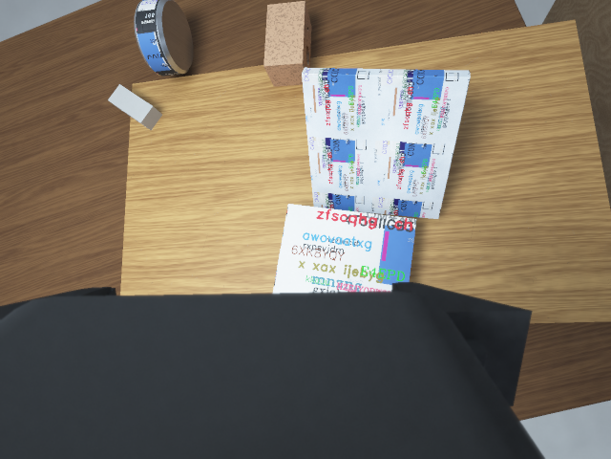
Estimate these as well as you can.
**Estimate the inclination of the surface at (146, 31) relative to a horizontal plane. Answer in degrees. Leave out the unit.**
26

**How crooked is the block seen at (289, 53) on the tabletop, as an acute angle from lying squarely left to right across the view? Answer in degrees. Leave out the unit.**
88

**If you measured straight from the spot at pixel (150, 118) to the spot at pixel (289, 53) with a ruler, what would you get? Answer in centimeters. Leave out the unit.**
19.6

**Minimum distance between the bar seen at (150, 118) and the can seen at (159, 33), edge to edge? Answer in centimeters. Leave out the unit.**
3.7

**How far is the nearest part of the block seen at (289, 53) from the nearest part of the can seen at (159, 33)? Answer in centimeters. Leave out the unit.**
11.0

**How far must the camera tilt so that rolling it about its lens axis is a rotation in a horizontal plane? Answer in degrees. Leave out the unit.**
15

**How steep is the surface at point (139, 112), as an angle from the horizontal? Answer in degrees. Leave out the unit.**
0

